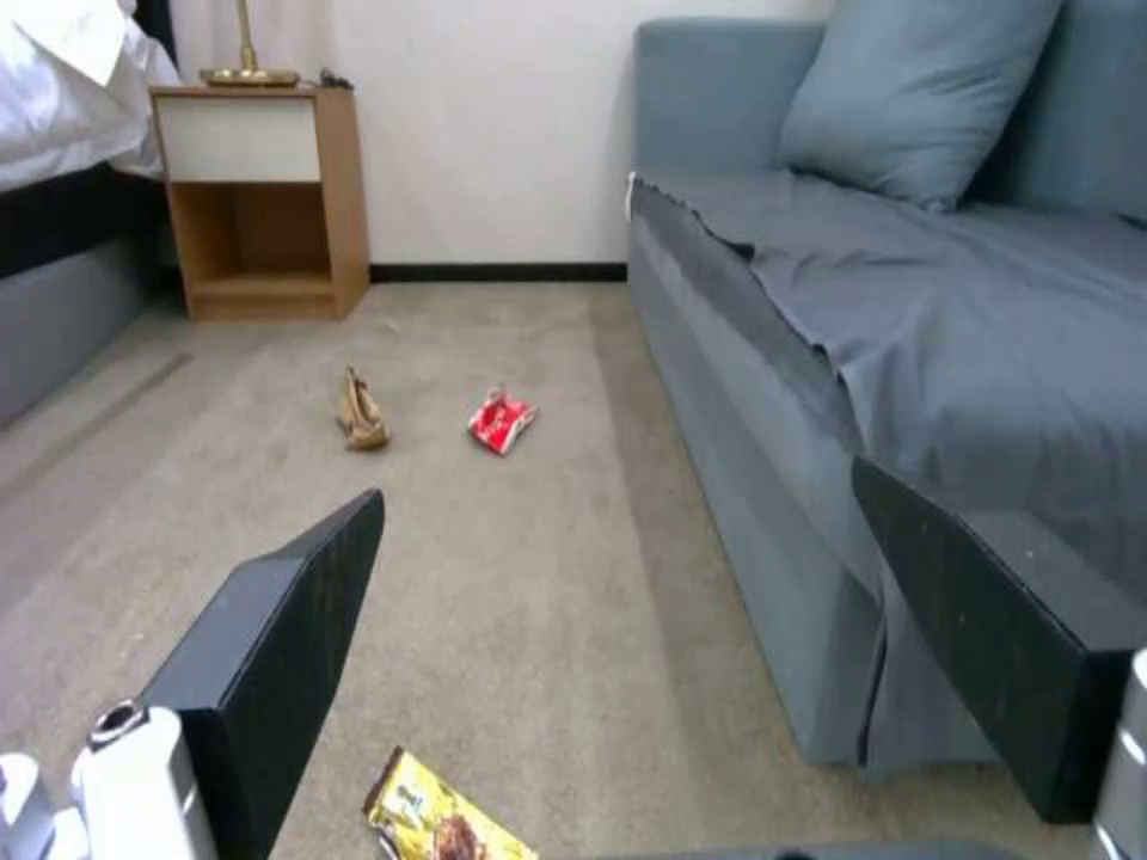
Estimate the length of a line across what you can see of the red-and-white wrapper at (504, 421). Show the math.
True size ≈ 7.9 cm
Edge pixels: (482, 406), (520, 433)
Size in the image = sqrt((520 - 482)^2 + (433 - 406)^2) = 47 px
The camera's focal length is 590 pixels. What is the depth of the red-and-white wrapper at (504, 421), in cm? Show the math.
Depth = focal length * true size / size in the image = 590 * 7.9 / 47 = 99.2 cm
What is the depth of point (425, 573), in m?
0.775
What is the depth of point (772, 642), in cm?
61.4
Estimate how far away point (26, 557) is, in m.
0.782
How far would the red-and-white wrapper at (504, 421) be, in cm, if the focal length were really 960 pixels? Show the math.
Depth = focal length * true size / size in the image = 960 * 7.9 / 47 = 161.4 cm
